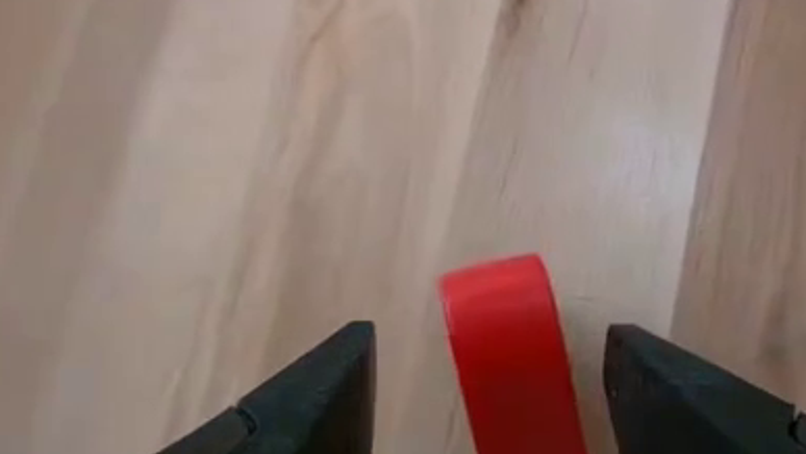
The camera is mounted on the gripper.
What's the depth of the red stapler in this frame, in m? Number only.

0.103

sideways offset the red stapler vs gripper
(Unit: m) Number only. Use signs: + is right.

0.002

